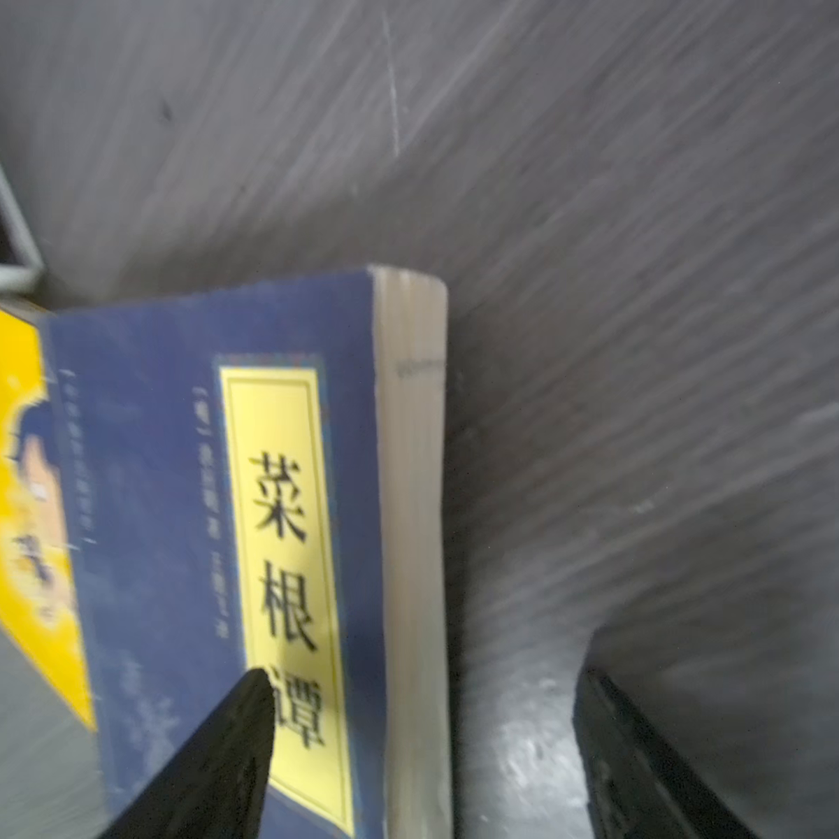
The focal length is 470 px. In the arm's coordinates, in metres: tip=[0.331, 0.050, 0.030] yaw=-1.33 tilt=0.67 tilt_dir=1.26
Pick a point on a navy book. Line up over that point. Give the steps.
Navy book: at (252, 409)
Going straight down, the gripper lands at: (418, 693)
Gap right in the picture: about -0.029 m
Gap up in the picture: about 0.053 m
Picture right, in the arm's axes = (cos(yaw), sin(yaw)) = (cos(-1.33), sin(-1.33)) = (0.238, -0.971)
Picture up, in the arm's axes = (-sin(yaw), cos(yaw)) = (0.971, 0.238)
Move = gap right * picture right + gap up * picture up = -0.029 * (0.238, -0.971) + 0.053 * (0.971, 0.238) = (0.045, 0.041) m
New position = tip + move = (0.331, 0.050) + (0.045, 0.041) = (0.376, 0.091) m
Length of the move = sqrt(0.045^2 + 0.041^2) = 0.061 m
Lined up before the move (within 0.02 m)? 0.061 >= 0.02, so no
